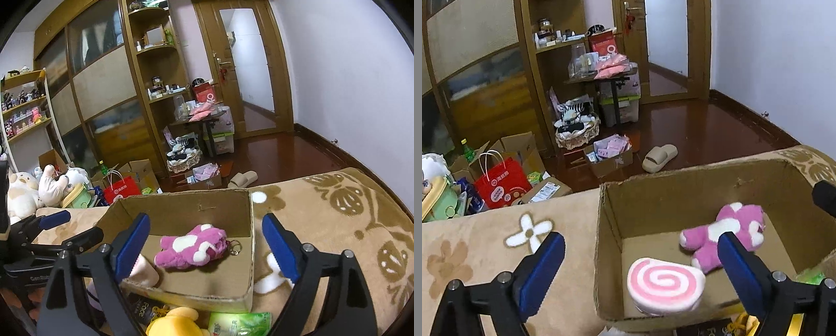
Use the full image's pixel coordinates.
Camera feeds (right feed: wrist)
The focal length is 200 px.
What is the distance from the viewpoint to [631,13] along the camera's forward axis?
1348mm

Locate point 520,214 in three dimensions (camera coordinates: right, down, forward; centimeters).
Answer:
(-20.6, 8.5, 33.7)

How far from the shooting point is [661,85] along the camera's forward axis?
187.9 centimetres

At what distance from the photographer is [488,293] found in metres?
0.05

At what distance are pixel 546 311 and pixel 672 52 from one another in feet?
6.63

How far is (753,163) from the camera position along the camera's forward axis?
0.22m

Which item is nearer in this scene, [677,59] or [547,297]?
[547,297]

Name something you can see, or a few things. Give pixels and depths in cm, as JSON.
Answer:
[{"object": "box", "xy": [678, 180], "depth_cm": 22.4}]

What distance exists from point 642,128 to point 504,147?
995 mm

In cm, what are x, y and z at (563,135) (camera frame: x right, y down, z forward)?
(-37.3, -18.4, 110.6)

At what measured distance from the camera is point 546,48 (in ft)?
2.94

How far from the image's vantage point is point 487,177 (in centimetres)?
70.6

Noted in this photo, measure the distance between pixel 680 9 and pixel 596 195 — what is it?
1.91 m

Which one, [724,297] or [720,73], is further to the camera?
[720,73]

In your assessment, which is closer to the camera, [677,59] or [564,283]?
[564,283]

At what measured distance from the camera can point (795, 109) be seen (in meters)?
0.99

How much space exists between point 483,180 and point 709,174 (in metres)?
0.87

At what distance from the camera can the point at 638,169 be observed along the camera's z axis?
3.654ft
